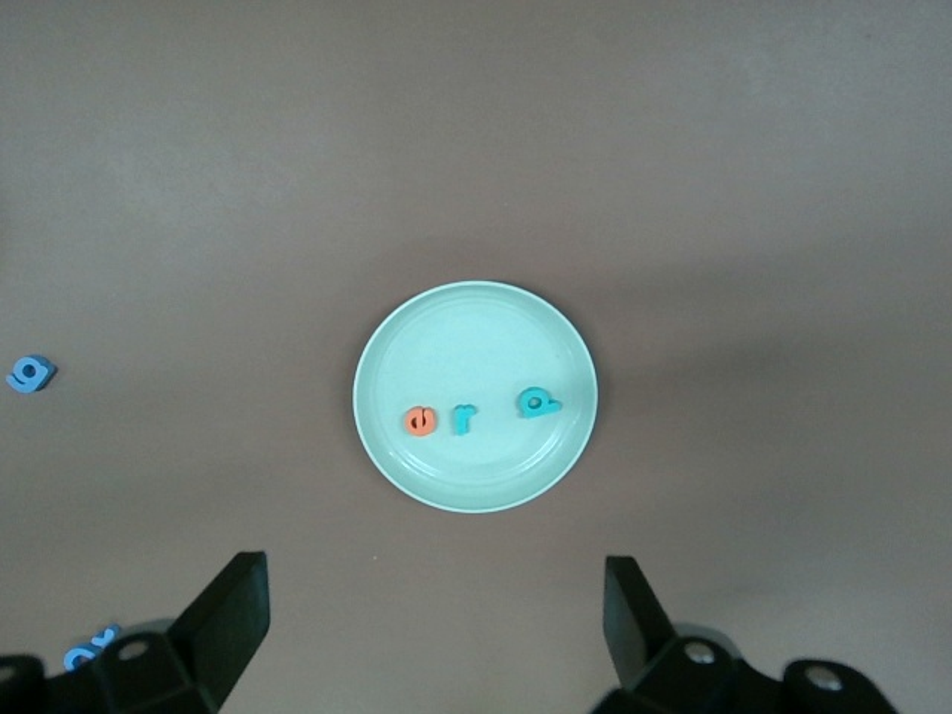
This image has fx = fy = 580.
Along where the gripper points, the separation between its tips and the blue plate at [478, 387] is 32.9 cm.
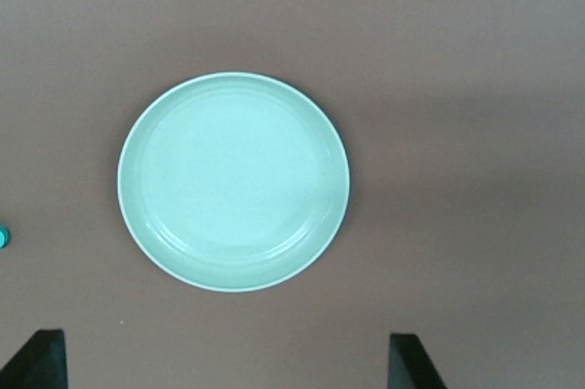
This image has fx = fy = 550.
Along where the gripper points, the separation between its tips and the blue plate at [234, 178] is 33.4 cm.
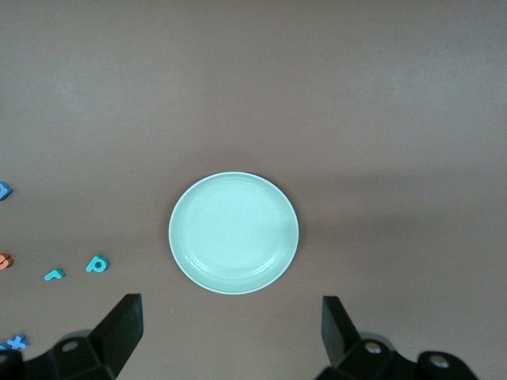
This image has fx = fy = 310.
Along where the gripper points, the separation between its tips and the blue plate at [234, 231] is 32.8 cm.
